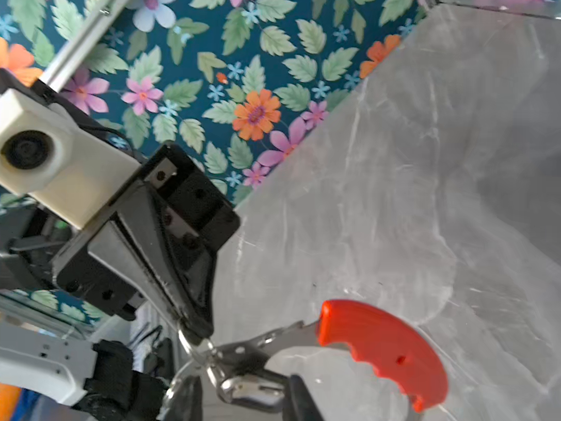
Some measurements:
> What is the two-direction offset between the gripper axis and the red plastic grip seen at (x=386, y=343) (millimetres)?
Right 65 millimeters, down 34 millimeters.
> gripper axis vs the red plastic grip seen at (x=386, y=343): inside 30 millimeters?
no
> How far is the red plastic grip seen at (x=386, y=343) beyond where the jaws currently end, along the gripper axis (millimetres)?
Approx. 45 millimeters.
